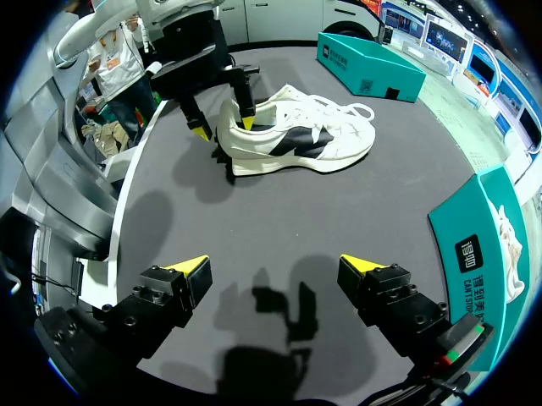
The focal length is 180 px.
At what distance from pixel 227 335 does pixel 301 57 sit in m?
0.964

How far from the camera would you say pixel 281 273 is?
23.0 cm

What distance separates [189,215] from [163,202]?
0.232 feet

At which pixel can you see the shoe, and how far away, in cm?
[296,139], 26.2 cm

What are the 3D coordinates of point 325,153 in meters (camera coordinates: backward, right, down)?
(-0.290, 0.086, -0.070)

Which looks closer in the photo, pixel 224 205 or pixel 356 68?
pixel 224 205

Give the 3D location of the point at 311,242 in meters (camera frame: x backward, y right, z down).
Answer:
(-0.250, 0.052, 0.069)

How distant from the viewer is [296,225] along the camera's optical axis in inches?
10.39

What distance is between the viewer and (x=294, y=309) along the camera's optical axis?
0.203 m

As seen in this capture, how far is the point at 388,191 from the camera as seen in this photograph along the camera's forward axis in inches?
11.13

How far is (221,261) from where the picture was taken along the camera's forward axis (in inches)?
9.47

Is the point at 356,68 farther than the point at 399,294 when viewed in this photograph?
Yes

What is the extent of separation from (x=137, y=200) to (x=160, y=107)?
1.303 ft

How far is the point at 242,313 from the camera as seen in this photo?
0.663 ft

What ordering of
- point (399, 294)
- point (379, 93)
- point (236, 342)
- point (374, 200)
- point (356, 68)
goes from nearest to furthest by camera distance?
1. point (399, 294)
2. point (236, 342)
3. point (374, 200)
4. point (356, 68)
5. point (379, 93)

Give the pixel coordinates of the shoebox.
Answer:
[470,245]

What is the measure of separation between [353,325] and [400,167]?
12.32 inches

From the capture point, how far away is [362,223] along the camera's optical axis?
25.8 cm

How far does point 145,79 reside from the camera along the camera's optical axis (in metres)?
0.756
